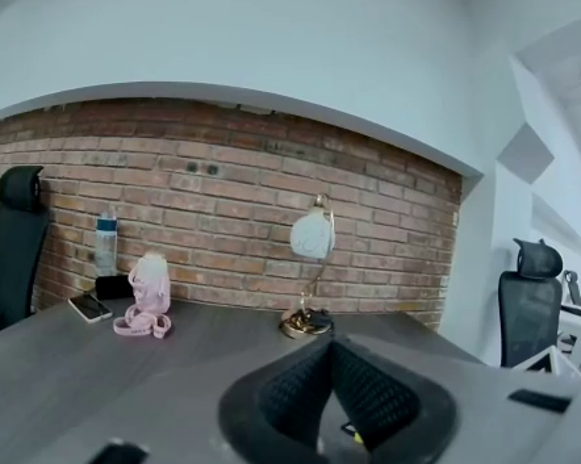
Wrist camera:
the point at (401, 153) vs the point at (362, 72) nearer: The point at (362, 72).
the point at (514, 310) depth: 16.0 inches.
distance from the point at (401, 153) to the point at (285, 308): 29.9 inches.
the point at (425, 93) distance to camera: 21.9 inches.
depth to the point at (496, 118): 20.0 inches.
